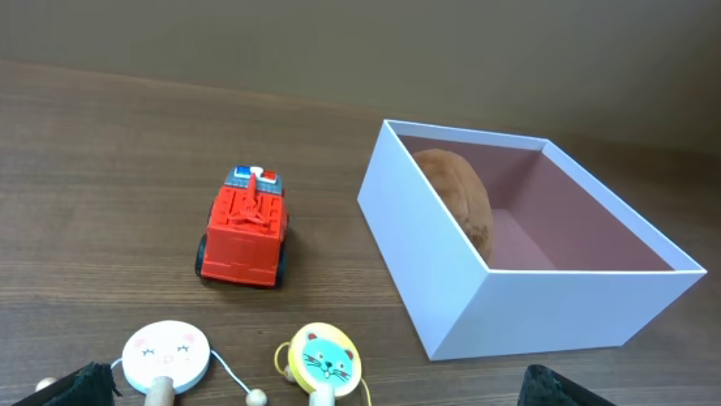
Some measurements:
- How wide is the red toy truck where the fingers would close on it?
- 5.0 centimeters
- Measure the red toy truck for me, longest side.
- 8.2 centimeters
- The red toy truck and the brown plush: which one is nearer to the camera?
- the red toy truck
